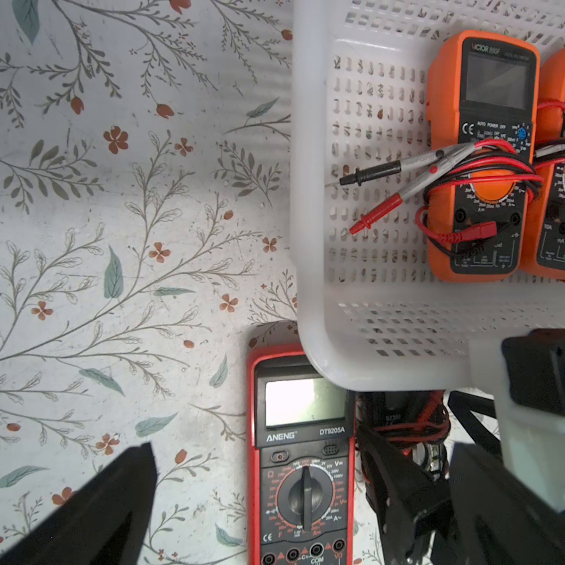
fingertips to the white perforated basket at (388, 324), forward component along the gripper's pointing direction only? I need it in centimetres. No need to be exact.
Around 13 cm

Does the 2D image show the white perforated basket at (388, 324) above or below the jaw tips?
Above

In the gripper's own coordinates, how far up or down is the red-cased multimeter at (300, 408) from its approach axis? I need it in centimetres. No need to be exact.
10 cm down

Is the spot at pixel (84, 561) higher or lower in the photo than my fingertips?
Lower

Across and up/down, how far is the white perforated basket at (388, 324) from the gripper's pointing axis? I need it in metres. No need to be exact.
0.06 m to the right, 0.04 m down

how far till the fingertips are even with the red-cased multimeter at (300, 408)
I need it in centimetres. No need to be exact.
Around 11 cm

